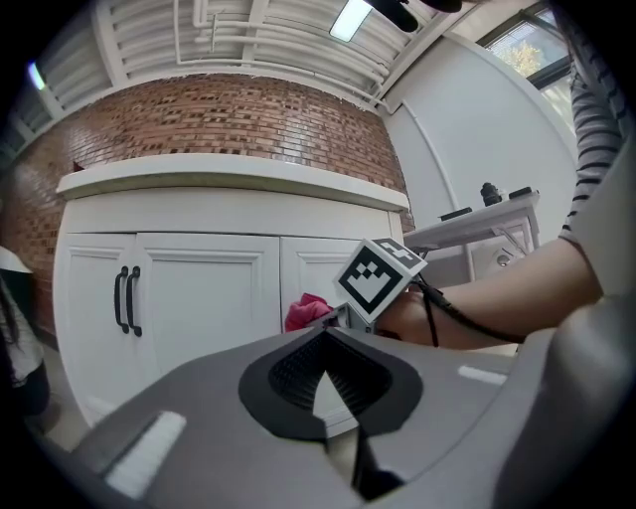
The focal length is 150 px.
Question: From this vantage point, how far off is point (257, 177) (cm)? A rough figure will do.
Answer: 24 cm

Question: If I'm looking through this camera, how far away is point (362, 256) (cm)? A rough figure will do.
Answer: 16 cm

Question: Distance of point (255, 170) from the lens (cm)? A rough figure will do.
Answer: 24 cm

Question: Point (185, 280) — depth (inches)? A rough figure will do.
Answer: 8 in

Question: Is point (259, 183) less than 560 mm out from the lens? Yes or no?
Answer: Yes

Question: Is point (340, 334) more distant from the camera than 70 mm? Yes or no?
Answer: Yes

